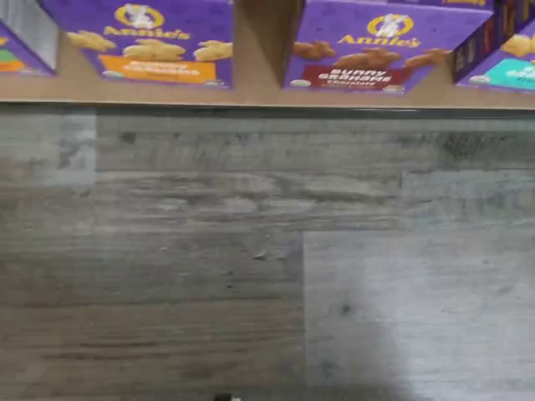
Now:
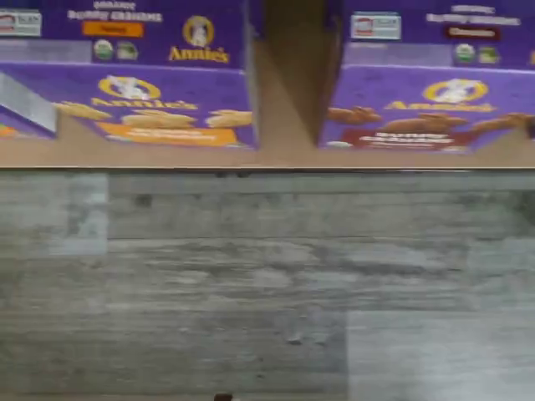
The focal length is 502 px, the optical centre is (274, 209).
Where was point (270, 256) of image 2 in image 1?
[239, 186]
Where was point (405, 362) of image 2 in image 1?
[351, 273]
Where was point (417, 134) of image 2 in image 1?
[363, 71]
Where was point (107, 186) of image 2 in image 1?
[95, 124]
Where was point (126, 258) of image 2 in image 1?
[112, 187]
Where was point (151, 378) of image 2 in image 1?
[136, 290]
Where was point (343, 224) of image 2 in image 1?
[302, 159]
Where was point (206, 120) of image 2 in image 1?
[194, 52]
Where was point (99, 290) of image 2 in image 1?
[88, 215]
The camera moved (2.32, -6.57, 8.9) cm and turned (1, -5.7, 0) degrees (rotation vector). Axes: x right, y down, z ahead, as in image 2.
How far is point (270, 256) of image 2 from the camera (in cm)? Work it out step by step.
In image 1: (239, 186)
Lens distortion: small
Without the rotation = (239, 186) rotated by (-1, 5.7, 0) degrees = (289, 195)
Disparity in y = 195 − 256 = -61 px
Pixels from centre = 195 − 209 = -14 px
Depth = (focal length × move down − pixels from centre × move ahead) / disparity = (502 × (-6.57) − (-14) × 8.9) / (-61) = (-3298.14 − (-124.6)) / (-61) = -3173.54 / (-61) = 52.0 cm
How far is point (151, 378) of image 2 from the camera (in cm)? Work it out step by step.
In image 1: (136, 290)
Lens distortion: small
Without the rotation = (136, 290) rotated by (-1, 5.7, 0) degrees = (188, 297)
Disparity in y = 297 − 378 = -81 px
Pixels from centre = 297 − 209 = 88 px
Depth = (focal length × move down − pixels from centre × move ahead) / disparity = (502 × (-6.57) − 88 × 8.9) / (-81) = (-3298.14 − 783.2) / (-81) = -4081.34 / (-81) = 50.4 cm
